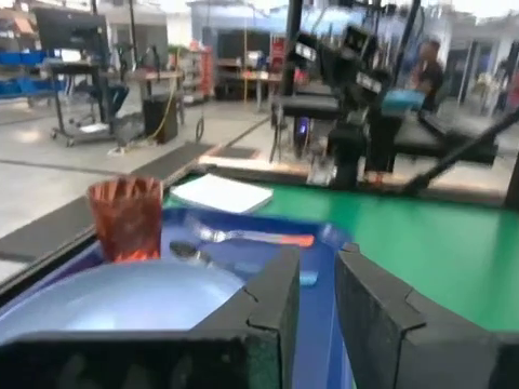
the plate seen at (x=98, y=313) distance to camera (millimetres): 383
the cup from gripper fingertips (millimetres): 389
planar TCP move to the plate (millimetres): 217 left / 196 down
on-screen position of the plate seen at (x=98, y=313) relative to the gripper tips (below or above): below
